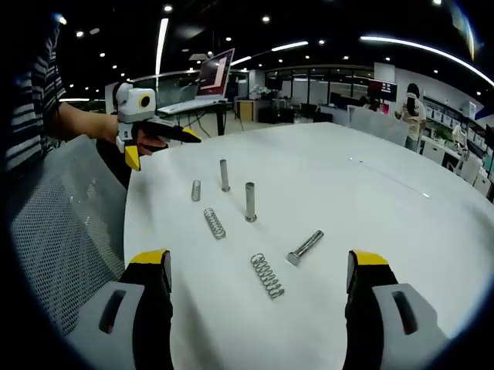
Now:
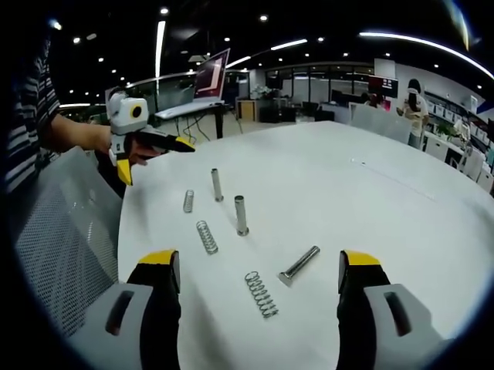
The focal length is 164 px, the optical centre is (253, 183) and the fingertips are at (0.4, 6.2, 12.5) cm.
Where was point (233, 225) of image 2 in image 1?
[241, 212]
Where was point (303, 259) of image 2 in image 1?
[309, 242]
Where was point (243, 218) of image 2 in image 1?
[252, 205]
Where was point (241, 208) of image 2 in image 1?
[251, 194]
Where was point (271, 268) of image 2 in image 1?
[278, 250]
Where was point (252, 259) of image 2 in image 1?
[259, 242]
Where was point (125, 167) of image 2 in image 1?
[133, 153]
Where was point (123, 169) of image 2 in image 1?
[132, 155]
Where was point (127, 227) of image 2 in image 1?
[133, 215]
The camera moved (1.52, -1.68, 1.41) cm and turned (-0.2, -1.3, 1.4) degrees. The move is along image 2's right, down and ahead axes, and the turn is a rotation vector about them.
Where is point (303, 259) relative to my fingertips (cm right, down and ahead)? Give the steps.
Match in image 1: (309, 242)
Lens distortion: too large to triangulate
Depth ≈ 16.7 cm
Right of the camera ≈ 5.7 cm
Down from the camera ≈ 8.8 cm
From the fingertips = (right, down, depth) − fingertips = (5.7, 8.8, 16.7) − (0.4, 6.2, 12.5) = (5.3, 2.6, 4.2) cm
Between the fingers? no
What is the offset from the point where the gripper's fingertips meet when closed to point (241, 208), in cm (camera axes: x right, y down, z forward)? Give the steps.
Match in image 1: (251, 194)
Lens distortion: small
Corrected for the turn = (251, 194) rotated by (0.2, 1.3, -1.4) degrees = (255, 193)
Parallax in y = 193 − 208 = -15 px
Pixels from centre = 193 − 183 = 10 px
Depth = (focal length × move down − pixels from centre × move ahead) / parallax = (164 × (-1.68) − 10 × 1.41) / (-15) = (-275.52 − 14.1) / (-15) = -289.62 / (-15) = 19.3 cm
Right of the camera = (x − centre x) × depth / focal length = (241 − 253) × 19.3 / 164 = -1.4 cm
Down from the camera = (y − centre y) × depth / focal length = (208 − 183) × 19.3 / 164 = 2.9 cm
From the fingertips = (right, down, depth) − fingertips = (-1.4, 2.9, 19.3) − (0.4, 6.2, 12.5) = (-1.8, -3.3, 6.8) cm
Between the fingers? no
